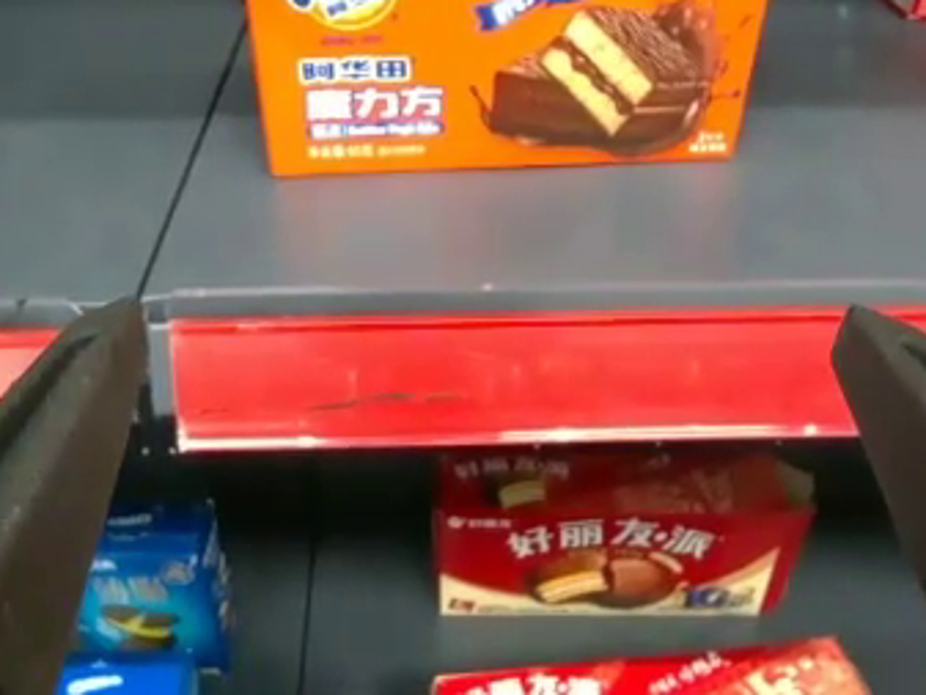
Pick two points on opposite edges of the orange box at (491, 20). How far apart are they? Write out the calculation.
Physical size ≈ 18.7 cm
Edges: (251, 20), (762, 20)
Apparent size = 762 - 251 = 511 px
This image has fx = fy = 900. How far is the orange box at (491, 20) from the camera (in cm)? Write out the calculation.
Distance from the camera = focal length · physical size / apparent size = 900 · 18.7 / 511 = 32.9 cm
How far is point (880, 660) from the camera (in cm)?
67.9
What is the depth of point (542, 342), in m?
0.290
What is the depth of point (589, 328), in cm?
29.1
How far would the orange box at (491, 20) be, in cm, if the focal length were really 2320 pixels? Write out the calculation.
Distance from the camera = focal length · physical size / apparent size = 2320 · 18.7 / 511 = 84.9 cm
